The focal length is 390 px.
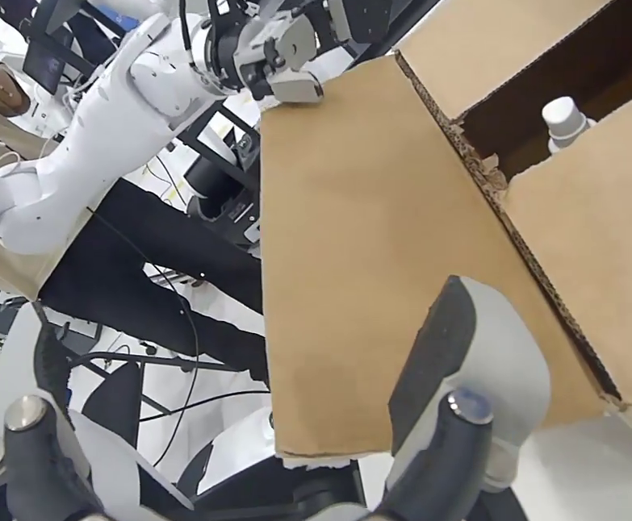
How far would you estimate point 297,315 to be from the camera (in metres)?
0.21

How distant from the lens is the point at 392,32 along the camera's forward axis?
1.05 metres

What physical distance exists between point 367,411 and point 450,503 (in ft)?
0.39

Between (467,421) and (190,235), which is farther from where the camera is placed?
(190,235)

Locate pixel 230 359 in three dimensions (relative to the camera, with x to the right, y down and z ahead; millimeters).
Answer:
(-240, 292, 1098)

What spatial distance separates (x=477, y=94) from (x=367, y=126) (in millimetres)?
73

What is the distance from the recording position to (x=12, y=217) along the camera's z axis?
0.48 m

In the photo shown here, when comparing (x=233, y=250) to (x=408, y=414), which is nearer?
(x=408, y=414)

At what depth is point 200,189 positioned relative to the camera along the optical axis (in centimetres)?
146.8

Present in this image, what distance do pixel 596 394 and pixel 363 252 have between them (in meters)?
0.12

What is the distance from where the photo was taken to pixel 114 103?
44.4cm

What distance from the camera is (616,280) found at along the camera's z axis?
15.4 cm

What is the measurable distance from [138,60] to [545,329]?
46.1 cm

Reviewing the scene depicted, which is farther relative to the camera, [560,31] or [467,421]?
[560,31]

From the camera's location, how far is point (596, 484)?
25.7 centimetres

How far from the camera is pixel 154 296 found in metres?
0.93

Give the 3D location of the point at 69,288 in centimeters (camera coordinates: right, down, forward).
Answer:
(-53.2, 6.8, 78.9)
